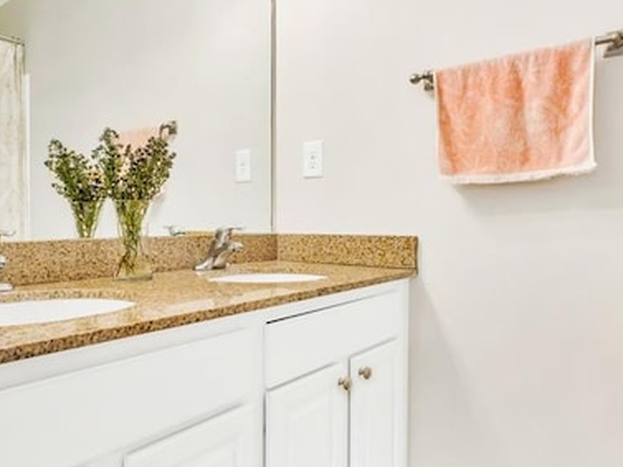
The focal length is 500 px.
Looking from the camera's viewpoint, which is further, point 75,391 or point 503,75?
point 503,75

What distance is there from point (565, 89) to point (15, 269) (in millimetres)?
1388

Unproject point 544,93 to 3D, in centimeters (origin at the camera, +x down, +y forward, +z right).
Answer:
(-35, 132, 58)

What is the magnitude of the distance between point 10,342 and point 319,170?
1.29 m

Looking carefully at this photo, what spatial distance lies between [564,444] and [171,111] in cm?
147

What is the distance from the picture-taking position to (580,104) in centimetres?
127

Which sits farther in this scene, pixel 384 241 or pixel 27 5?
pixel 384 241

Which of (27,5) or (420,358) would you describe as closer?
(27,5)

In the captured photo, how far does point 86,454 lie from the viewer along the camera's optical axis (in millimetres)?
674

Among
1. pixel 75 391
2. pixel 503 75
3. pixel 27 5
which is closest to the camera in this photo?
pixel 75 391

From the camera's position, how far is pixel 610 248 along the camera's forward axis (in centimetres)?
130

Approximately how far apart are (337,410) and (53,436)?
2.42ft

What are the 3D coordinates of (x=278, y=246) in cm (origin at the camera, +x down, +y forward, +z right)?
(5, 187, -13)

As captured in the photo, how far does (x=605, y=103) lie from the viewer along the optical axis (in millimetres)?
1287

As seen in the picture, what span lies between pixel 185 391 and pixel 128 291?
0.34 meters

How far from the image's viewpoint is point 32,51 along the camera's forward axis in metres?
1.15

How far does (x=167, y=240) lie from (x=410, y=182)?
77 centimetres

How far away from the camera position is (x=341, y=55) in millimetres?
1708

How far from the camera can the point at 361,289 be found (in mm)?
1327

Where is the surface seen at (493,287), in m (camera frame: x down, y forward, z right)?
(0.15, 1.46, 0.50)

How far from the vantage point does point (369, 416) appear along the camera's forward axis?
136 cm

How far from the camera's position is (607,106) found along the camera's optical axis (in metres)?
1.29

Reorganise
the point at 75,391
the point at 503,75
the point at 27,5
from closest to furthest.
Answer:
1. the point at 75,391
2. the point at 27,5
3. the point at 503,75
